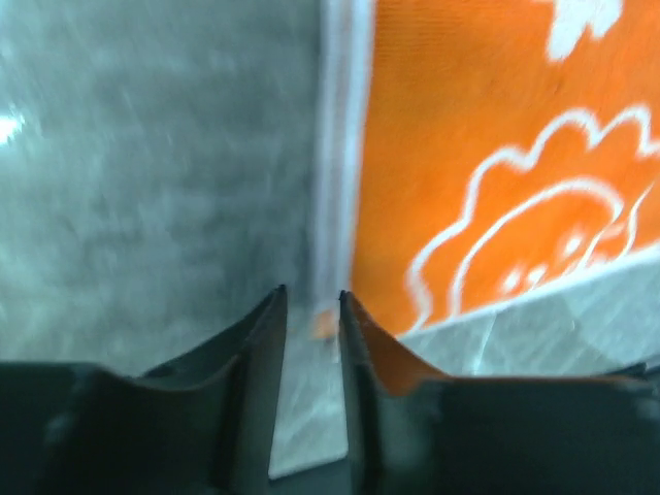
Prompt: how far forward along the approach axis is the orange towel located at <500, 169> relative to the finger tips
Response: 5.1 centimeters

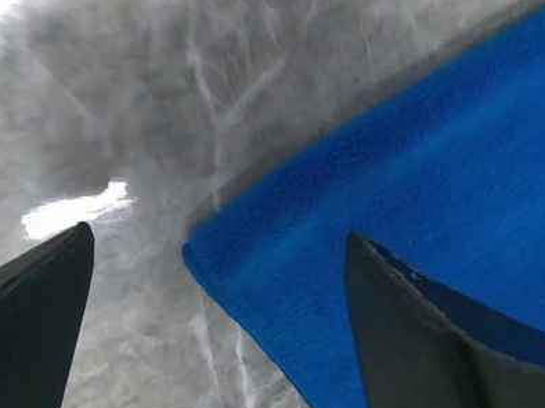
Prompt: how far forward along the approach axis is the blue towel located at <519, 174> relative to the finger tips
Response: 3.7 centimeters

